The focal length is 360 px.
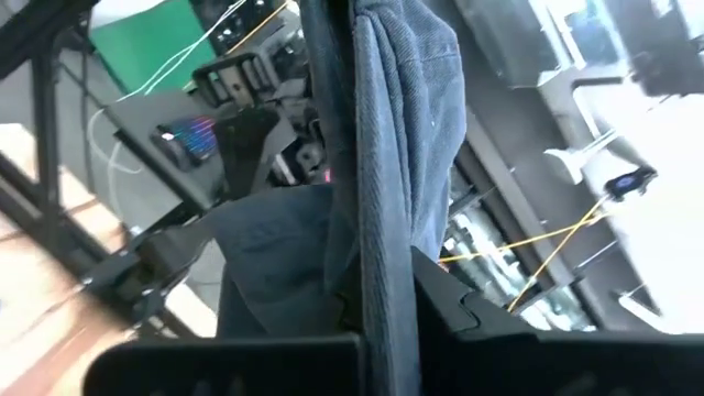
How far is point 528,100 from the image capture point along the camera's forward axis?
363.0 centimetres

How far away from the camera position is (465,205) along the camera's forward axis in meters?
3.856

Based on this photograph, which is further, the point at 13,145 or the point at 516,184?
the point at 516,184

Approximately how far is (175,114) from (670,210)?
355.1 centimetres

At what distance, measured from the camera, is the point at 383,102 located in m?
0.089

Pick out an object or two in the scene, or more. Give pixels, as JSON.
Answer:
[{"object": "fabric", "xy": [402, 165]}]

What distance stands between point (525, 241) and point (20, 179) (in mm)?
4039

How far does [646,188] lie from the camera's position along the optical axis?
112.75 inches

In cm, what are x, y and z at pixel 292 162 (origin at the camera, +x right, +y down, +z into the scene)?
(-5.8, -3.3, 30.9)

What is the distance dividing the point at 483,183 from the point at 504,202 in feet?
1.028

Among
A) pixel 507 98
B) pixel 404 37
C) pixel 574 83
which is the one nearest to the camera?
pixel 404 37

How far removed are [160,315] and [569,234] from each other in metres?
4.061

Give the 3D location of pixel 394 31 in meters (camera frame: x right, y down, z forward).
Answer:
(0.010, -0.047, 0.098)

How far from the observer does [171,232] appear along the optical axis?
59.2 centimetres

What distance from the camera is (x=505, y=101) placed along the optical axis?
3652 mm

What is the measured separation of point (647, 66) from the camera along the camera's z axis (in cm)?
222.0

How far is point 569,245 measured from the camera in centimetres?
380.4

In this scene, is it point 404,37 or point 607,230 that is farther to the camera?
point 607,230
